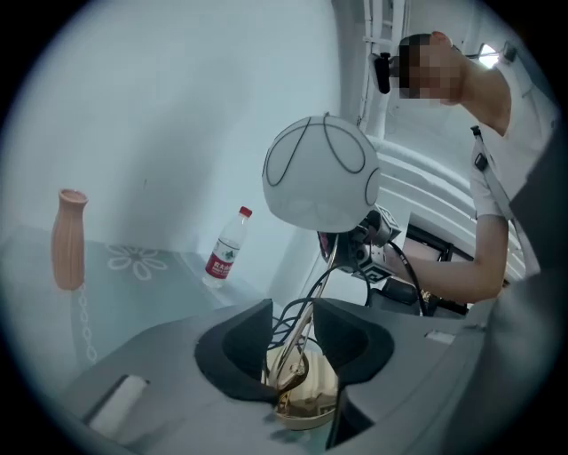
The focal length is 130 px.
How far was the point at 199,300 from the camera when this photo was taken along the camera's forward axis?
234 mm

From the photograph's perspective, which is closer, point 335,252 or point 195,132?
point 335,252

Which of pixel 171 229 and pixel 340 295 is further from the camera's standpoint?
pixel 340 295

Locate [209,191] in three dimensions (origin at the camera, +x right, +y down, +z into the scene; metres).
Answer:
(-0.252, -0.118, 0.394)

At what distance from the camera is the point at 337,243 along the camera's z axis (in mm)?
233

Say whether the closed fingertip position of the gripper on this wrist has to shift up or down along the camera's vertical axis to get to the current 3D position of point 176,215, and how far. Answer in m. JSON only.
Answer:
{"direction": "up", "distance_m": 0.089}

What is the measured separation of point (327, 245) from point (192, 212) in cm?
39.4

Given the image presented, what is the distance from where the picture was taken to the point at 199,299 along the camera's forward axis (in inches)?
9.30

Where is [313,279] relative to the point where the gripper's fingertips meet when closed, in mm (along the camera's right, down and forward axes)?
(239, 414, 1043)

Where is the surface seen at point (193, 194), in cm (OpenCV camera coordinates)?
(-27.7, -10.1, 34.9)

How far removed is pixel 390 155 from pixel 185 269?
4.969 feet

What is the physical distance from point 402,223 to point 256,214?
4.939 feet

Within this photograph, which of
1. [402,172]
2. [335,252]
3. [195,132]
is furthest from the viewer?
[402,172]

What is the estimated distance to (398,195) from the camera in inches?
48.70

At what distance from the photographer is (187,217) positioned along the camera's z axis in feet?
1.157

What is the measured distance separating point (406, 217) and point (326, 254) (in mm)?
1576

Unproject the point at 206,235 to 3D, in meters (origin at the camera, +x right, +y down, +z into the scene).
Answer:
(-0.285, 0.026, 0.436)

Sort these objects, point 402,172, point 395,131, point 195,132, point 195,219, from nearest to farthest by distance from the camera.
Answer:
point 195,132 → point 195,219 → point 402,172 → point 395,131

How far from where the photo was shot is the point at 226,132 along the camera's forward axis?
36.1cm

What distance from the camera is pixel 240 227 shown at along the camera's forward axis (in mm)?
308

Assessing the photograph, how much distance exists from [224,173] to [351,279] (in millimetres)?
1313

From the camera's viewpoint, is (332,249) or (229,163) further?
(229,163)

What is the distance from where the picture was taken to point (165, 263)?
0.268m

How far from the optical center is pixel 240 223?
30.9cm

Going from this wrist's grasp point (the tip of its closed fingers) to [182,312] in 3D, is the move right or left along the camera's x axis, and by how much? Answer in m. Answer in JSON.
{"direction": "left", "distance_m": 0.198}

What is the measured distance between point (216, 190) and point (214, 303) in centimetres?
34.7

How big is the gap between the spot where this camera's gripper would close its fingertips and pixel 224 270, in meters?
0.249
